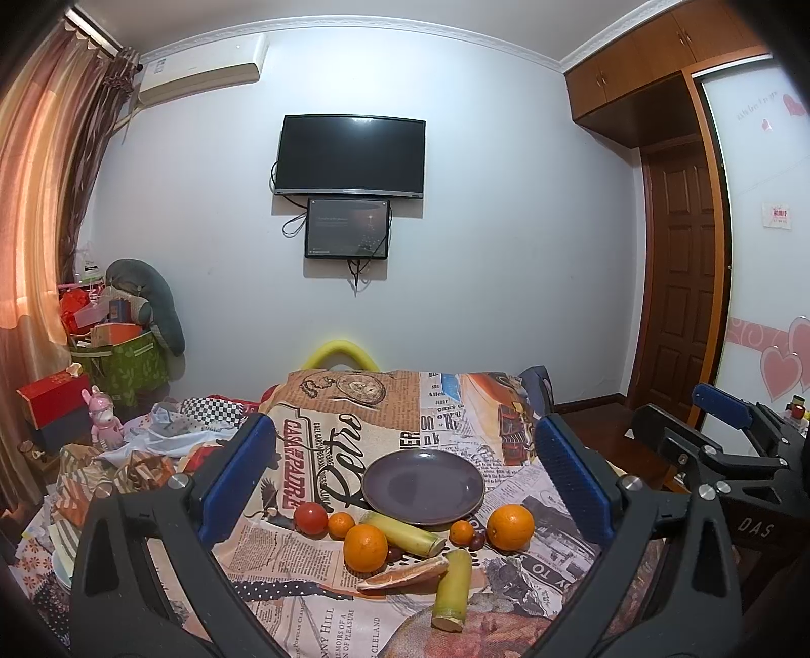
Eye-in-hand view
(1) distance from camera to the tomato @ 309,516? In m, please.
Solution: approximately 0.340 m
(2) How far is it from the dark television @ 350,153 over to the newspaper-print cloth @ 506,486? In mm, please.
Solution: approximately 1474 mm
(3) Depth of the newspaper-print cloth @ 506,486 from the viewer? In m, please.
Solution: approximately 0.459 m
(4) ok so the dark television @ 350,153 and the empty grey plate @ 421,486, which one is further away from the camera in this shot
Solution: the dark television
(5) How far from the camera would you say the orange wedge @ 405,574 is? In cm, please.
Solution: approximately 25.4 cm
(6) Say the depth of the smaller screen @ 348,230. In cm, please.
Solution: approximately 139.2 cm
